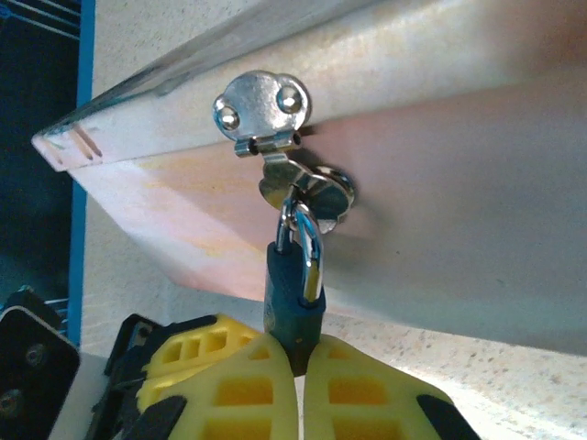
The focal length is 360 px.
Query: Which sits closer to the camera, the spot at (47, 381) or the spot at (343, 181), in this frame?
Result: Should be the spot at (343, 181).
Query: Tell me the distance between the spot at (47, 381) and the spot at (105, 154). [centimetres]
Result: Somewhere around 10.1 cm.
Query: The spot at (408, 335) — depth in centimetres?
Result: 23.5 cm.
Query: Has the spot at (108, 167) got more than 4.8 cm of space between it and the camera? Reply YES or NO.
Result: YES.
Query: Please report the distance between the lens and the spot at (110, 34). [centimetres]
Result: Around 49.1 cm.
